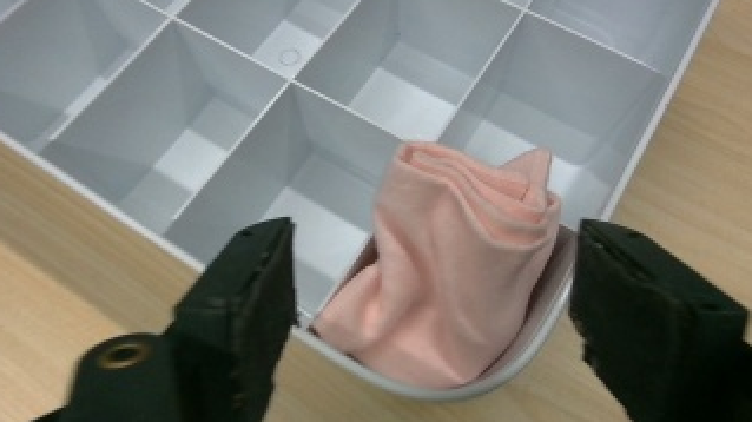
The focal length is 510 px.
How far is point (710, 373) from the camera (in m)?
0.068
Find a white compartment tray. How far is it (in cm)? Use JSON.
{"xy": [213, 76], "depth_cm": 24.0}
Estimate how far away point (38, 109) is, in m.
0.247
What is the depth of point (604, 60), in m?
0.209
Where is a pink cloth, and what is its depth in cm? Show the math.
Location: (423, 314)
Edges: (375, 219), (530, 295)
Apparent span = sqrt((530 - 375)**2 + (295 - 219)**2) = 173 px
True span ~ 5.5 cm
Distance = focal length * true span / apparent span = 510 * 5.5 / 173 = 16.2 cm
